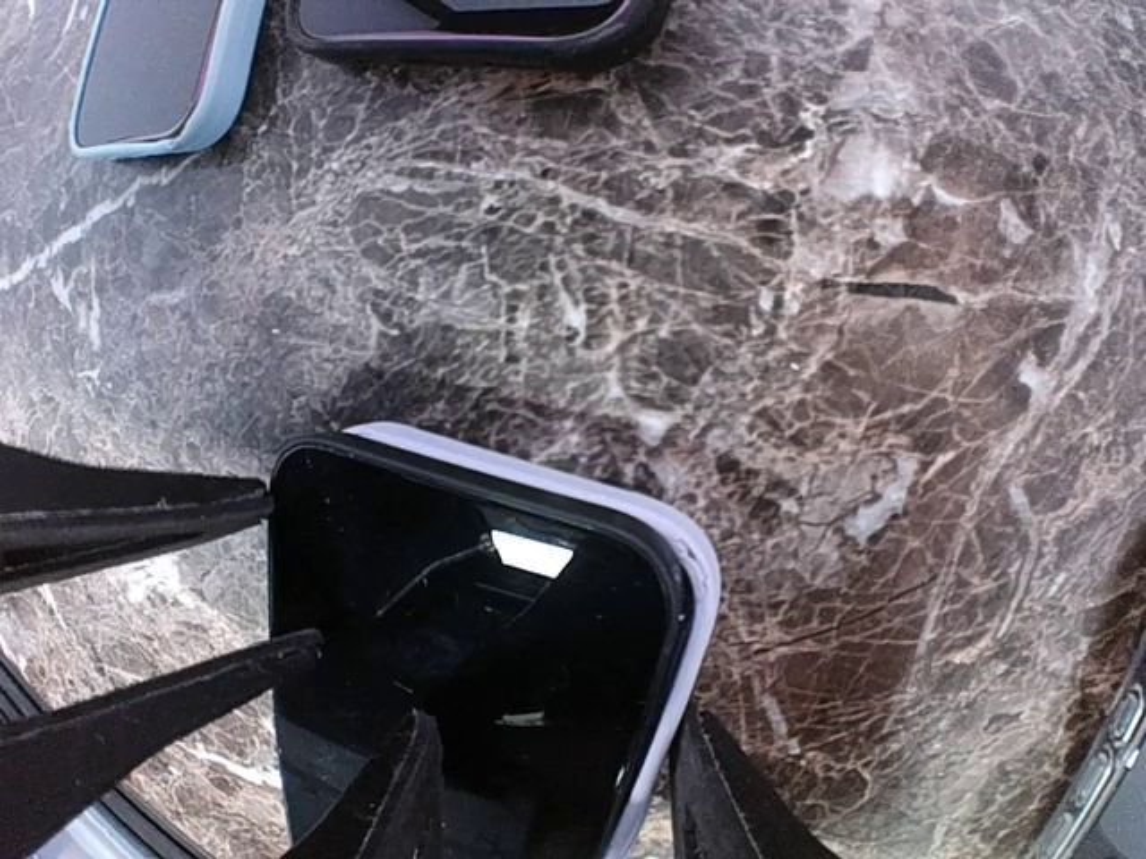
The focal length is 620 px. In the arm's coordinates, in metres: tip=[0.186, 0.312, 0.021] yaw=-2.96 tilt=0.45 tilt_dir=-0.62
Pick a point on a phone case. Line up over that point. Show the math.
Phone case: pixel (224, 79)
Going straight down, the gripper lands at: (558, 742)
Offset right in the image: about -0.077 m
Offset up in the image: about 0.126 m
Image right, in the arm's axes = (cos(yaw), sin(yaw)) = (cos(-2.96), sin(-2.96)) = (-0.984, -0.181)
Image up, in the arm's axes = (-sin(yaw), cos(yaw)) = (0.181, -0.984)
Move = offset right * image right + offset up * image up = -0.077 * (-0.984, -0.181) + 0.126 * (0.181, -0.984) = (0.099, -0.110) m
Target = tip + move = (0.186, 0.312) + (0.099, -0.110) = (0.285, 0.202) m
Distance to move = sqrt(0.099^2 + (-0.110)^2) = 0.148 m
Already lined up (within 0.02 m)? 0.148 >= 0.02, so no
